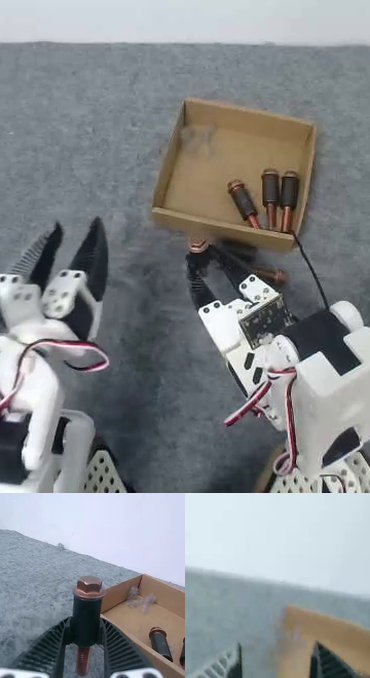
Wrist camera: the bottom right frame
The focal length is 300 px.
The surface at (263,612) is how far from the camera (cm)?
roughly 41.0 cm
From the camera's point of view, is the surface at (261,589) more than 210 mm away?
yep
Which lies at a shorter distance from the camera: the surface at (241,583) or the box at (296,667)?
the box at (296,667)
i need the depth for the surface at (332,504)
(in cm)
roughly 45.9 cm
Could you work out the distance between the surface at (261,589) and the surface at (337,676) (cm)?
roughly 35.3 cm
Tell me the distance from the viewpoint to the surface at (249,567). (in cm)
roughly 51.1 cm
